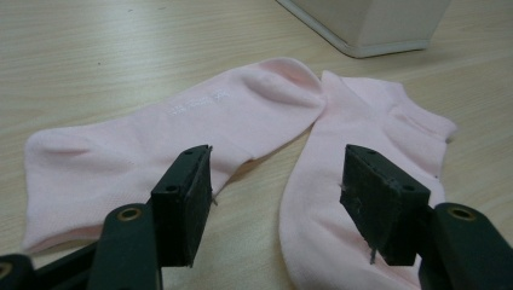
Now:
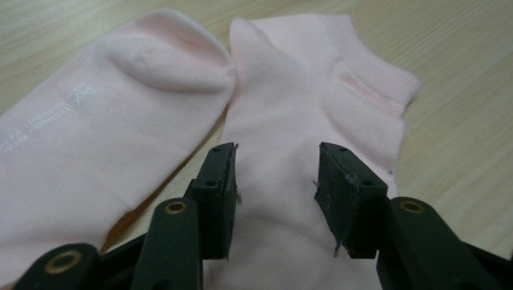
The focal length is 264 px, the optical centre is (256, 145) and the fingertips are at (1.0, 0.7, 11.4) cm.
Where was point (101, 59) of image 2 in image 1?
[235, 79]
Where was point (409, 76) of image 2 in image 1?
[448, 121]
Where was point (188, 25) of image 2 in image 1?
[299, 67]
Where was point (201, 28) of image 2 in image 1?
[308, 69]
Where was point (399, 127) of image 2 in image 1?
[442, 146]
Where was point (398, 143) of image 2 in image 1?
[442, 156]
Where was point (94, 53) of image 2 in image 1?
[231, 75]
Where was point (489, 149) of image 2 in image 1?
out of view
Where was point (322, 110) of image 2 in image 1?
[382, 131]
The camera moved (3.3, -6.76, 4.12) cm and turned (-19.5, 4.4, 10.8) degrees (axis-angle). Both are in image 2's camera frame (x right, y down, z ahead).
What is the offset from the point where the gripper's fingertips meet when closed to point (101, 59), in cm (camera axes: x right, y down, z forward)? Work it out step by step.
In image 1: (235, 79)
Lens distortion: small
Without the rotation = (235, 79) rotated by (19.5, -4.4, -10.8) degrees = (186, -22)
Shift in x = 186 - 101 = 85 px
Pixels from centre = 186 - 256 = -70 px
Depth = (focal length * move right - pixels from centre * move ahead) / shift = (264 * 3.3 - (-70) * 4.12) / 85 = (871.2 - (-288.4)) / 85 = 1159.6 / 85 = 13.6 cm
Right of the camera = (x - centre x) * depth / focal length = (101 - 256) * 13.6 / 264 = -8.0 cm
Down from the camera = (y - centre y) * depth / focal length = (59 - 145) * 13.6 / 264 = -4.4 cm
From the fingertips = (right, down, depth) - fingertips = (-8.0, -4.4, 13.6) - (1.0, 0.7, 11.4) = (-9.0, -5.1, 2.2) cm
Between the fingers? no
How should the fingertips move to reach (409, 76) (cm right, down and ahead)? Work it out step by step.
In image 1: (448, 121)
Lens distortion: small
Without the rotation = (448, 121) rotated by (19.5, -4.4, -10.8) degrees = (422, -10)
Shift in y = -10 - 76 = -86 px
Pixels from centre = -10 - 145 = -155 px
Depth = (focal length * move down - pixels from centre * move ahead) / shift = (264 * (-6.76) - (-155) * 4.12) / (-86) = (-1784.64 - (-638.6)) / (-86) = -1146.04 / (-86) = 13.3 cm
Right of the camera = (x - centre x) * depth / focal length = (409 - 256) * 13.3 / 264 = 7.7 cm
Down from the camera = (y - centre y) * depth / focal length = (76 - 145) * 13.3 / 264 = -3.5 cm
From the fingertips = (right, down, depth) - fingertips = (7.7, -3.5, 13.3) - (1.0, 0.7, 11.4) = (6.7, -4.2, 1.9) cm
Between the fingers? no
